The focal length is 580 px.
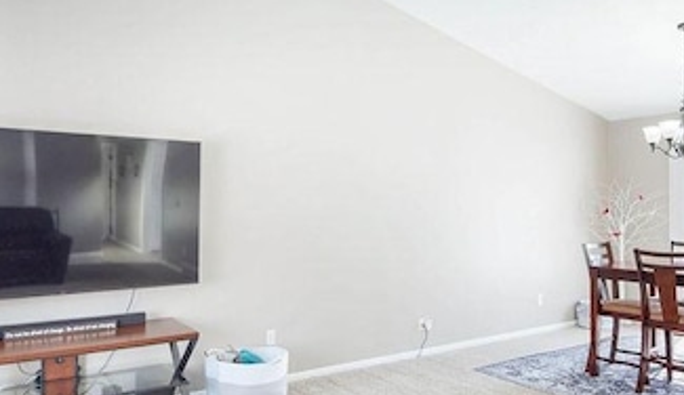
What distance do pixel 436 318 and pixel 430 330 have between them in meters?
0.13

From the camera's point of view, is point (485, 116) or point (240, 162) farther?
point (485, 116)

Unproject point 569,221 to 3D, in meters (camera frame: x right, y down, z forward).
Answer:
(2.31, 0.29, 6.28)

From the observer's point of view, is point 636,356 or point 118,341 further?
point 636,356

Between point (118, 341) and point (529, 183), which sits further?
point (529, 183)

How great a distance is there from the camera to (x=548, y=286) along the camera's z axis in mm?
6056

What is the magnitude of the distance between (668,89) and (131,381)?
522cm

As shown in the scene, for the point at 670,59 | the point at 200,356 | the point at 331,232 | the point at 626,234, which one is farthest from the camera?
the point at 626,234

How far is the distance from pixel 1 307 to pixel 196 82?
1.77 m

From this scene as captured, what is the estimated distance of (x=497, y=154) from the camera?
5.56 m

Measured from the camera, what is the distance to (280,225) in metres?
4.03

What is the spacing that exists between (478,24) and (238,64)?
6.70ft

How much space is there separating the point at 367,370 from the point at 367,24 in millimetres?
2604

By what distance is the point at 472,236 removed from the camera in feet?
17.4

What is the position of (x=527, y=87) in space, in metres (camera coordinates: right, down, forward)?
(1.72, -1.01, 5.87)

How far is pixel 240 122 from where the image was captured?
3886 millimetres

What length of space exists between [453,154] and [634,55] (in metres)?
1.58

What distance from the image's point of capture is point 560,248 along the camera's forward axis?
243 inches

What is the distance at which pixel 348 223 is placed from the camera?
4404mm

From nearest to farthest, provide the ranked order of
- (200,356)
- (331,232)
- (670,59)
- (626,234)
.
(200,356) < (331,232) < (670,59) < (626,234)

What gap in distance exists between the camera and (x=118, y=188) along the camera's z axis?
3.17 metres

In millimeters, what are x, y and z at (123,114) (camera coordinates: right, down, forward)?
(-1297, -479, 3392)

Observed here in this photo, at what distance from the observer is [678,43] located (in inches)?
188
